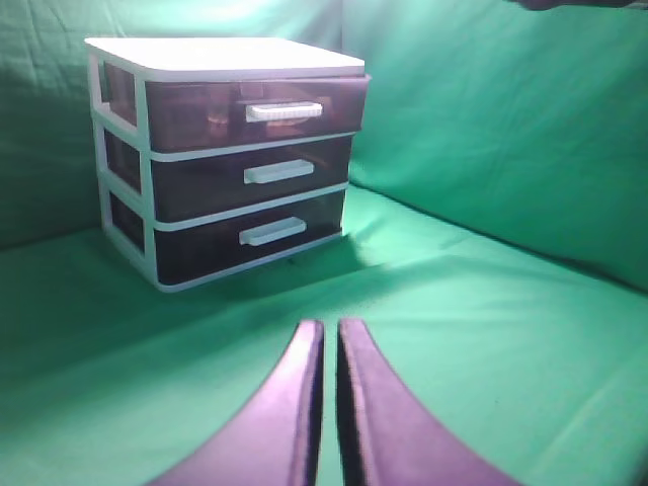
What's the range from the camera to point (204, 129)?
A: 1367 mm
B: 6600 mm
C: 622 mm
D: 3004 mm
C: 622 mm
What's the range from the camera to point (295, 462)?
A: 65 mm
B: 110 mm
A: 65 mm
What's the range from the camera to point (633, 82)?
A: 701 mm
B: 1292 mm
A: 701 mm
